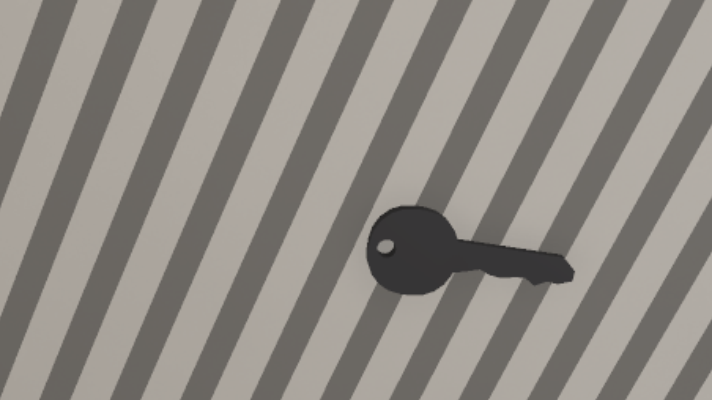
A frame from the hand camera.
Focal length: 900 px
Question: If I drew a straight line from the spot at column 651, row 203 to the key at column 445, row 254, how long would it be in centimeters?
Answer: 4.6

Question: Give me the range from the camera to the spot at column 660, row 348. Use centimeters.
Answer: 20.6

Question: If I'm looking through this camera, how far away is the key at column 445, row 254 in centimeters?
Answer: 19.3

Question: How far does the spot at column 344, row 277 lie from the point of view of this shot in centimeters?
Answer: 19.6

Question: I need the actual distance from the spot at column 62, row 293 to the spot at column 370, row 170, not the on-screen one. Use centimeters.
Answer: 7.2

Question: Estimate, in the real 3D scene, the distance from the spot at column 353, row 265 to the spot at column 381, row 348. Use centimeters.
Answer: 2.1

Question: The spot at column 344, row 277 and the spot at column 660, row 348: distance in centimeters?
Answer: 7.4

